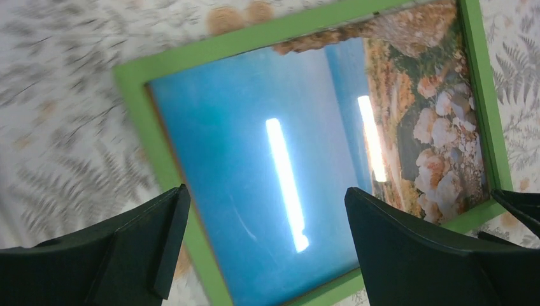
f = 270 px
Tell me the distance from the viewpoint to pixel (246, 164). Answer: about 313 mm
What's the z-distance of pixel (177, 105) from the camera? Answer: about 287 mm
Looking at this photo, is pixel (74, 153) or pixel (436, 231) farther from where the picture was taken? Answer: pixel (74, 153)
